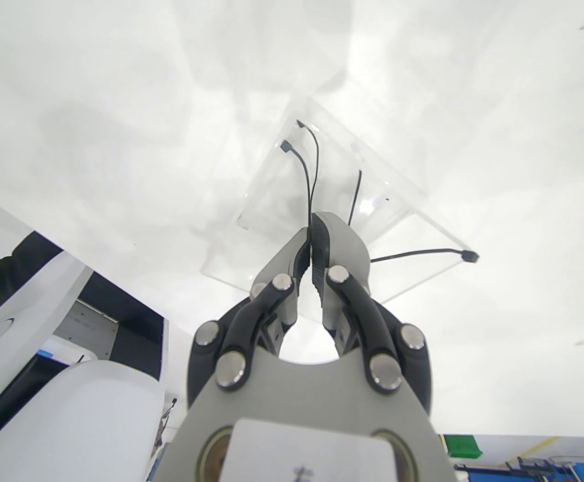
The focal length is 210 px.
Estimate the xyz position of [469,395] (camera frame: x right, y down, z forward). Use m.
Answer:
(0.245, 0.259, 0.311)

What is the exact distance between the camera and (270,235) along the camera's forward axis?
0.147 metres

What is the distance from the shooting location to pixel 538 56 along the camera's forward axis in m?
0.081

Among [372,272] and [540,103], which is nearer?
[540,103]

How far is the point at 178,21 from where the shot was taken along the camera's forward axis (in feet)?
0.269

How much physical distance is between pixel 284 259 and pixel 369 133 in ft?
0.249

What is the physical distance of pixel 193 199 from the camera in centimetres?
13.3

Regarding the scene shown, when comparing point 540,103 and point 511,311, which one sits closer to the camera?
point 540,103

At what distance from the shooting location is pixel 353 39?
0.082 m

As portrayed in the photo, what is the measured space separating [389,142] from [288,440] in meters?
0.117

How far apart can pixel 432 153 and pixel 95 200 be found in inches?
8.41

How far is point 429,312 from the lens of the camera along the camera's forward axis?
19.2cm

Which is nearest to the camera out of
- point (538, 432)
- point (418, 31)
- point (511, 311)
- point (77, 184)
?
point (418, 31)

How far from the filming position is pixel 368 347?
6.2 centimetres

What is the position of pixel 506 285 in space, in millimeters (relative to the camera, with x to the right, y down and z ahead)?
(157, 48, 162)

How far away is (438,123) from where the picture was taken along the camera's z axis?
0.321 feet

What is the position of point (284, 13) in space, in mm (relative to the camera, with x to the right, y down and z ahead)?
(-10, -82, 79)

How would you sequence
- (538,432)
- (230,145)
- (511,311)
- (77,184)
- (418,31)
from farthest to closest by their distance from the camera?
(538,432) > (511,311) > (77,184) > (230,145) > (418,31)

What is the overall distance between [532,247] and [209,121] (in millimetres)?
216

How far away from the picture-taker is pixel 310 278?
0.568 ft

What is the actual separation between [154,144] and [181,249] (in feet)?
0.274

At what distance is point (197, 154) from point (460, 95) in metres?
0.134

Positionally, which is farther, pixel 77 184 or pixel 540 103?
pixel 77 184
